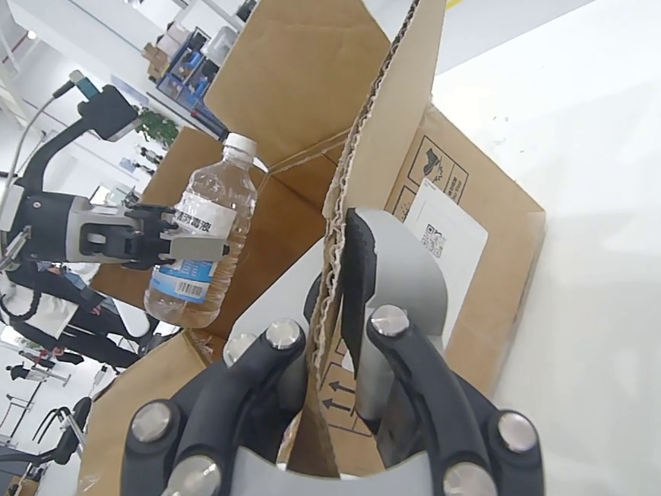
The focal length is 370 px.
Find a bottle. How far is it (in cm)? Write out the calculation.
Pixel: (187, 292)
Opposite edges: (174, 324), (241, 135)
Size in pixels = √((241 − 174)² + (324 − 135)²) = 201 px
Real size ≈ 18.1 cm
Depth = focal length × real size ÷ size in pixels = 370 × 18.1 ÷ 201 = 33.3 cm
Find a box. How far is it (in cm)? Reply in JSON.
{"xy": [335, 69], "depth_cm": 27.7}
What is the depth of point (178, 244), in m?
0.295
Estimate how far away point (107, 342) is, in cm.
261.0
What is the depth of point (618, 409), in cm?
21.8
